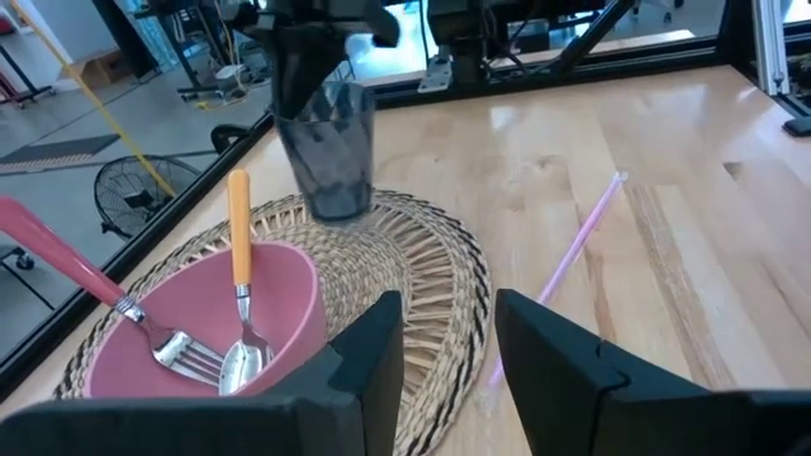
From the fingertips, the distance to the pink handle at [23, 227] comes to 29cm.
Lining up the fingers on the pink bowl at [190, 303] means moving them 18cm to the left and 10cm down.
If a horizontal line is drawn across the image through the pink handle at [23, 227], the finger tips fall below it.
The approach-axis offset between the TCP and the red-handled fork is 15cm.
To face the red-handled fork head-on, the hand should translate 18cm to the left and 13cm down.
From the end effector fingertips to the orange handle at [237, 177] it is 27cm.
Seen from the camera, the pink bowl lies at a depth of 32cm.
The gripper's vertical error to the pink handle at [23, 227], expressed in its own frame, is 3cm down.
